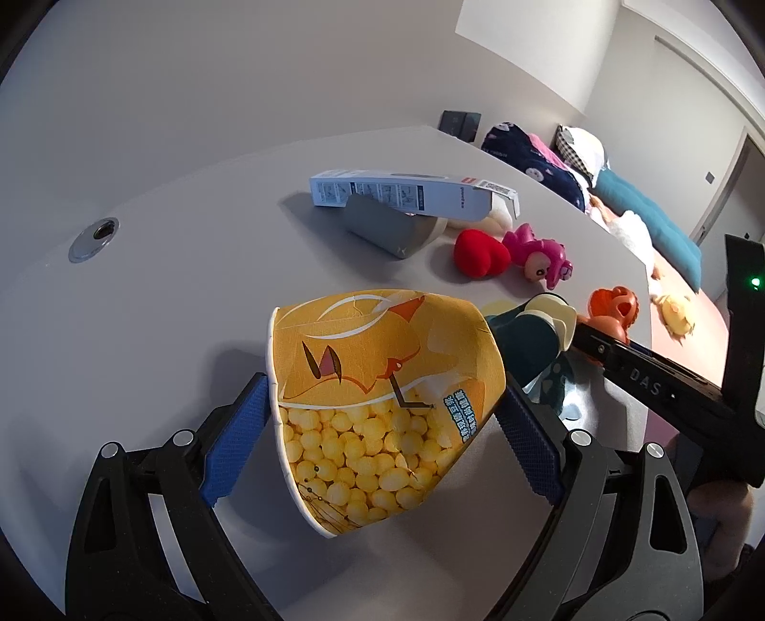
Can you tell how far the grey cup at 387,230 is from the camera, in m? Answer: ~0.205 meters
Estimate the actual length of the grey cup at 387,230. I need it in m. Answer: ~0.070 meters
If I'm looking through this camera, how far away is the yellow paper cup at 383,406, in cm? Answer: ~9.8 centimeters
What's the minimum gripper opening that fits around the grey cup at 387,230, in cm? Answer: ~3.0 centimeters
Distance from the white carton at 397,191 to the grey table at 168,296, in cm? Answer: ~17.1 centimeters
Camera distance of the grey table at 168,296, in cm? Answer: ~15.4 centimeters
